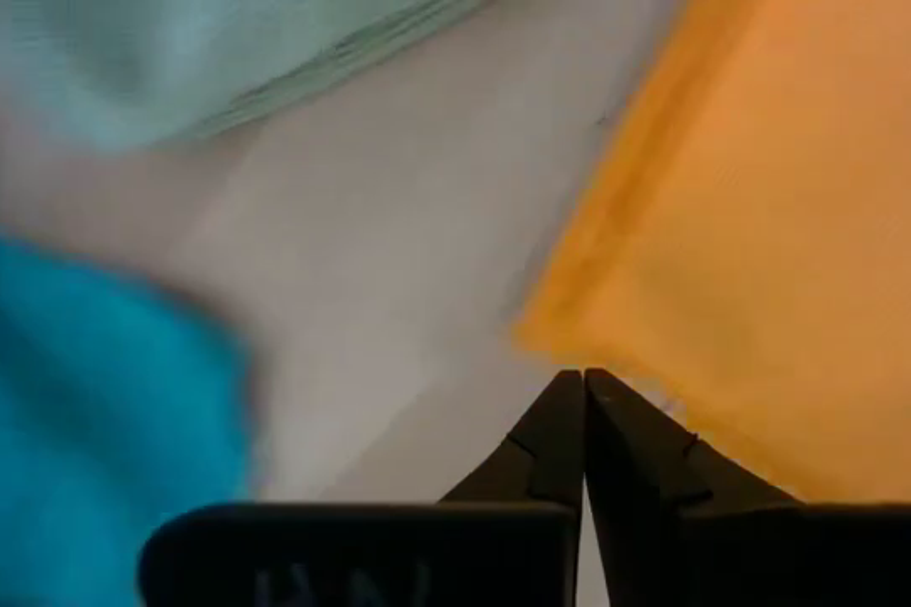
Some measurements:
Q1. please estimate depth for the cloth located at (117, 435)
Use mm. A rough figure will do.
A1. 198

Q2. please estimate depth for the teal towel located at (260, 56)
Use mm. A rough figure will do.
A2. 161

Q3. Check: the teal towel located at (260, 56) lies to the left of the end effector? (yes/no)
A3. Yes

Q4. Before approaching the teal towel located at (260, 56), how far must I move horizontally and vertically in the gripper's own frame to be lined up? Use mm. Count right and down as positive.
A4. (-91, -71)

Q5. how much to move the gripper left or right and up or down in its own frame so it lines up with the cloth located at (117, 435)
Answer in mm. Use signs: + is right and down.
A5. (-162, 56)

